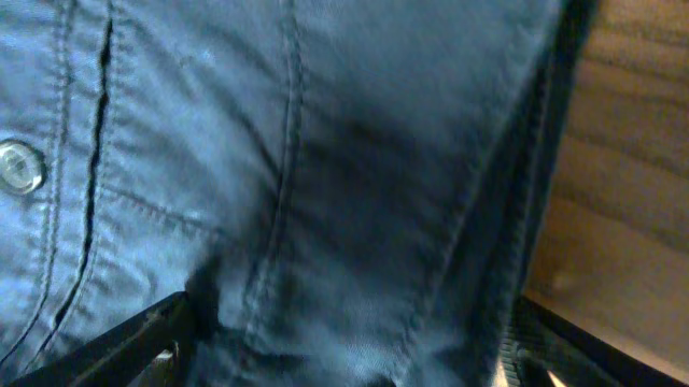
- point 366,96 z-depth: 83 millimeters
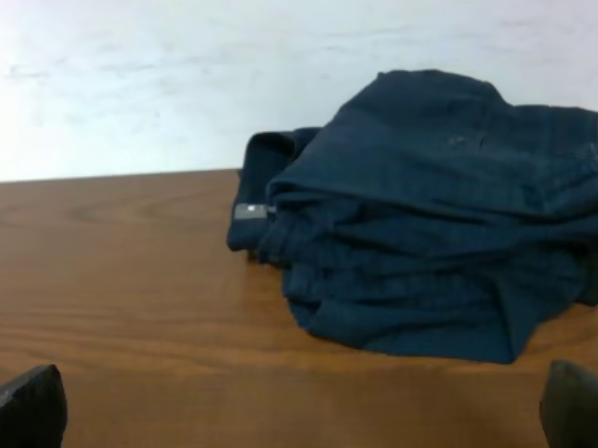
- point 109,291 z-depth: 433 millimeters
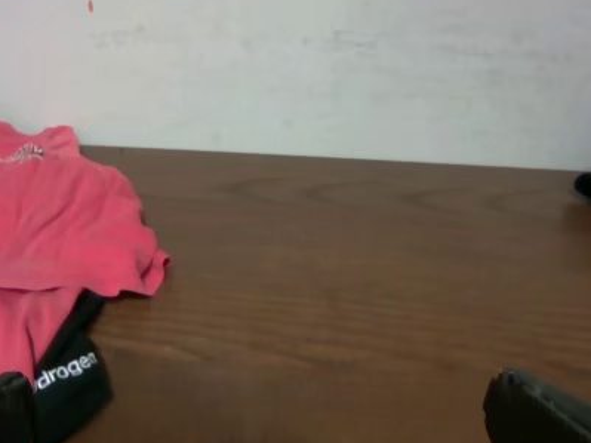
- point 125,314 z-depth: 350 millimeters
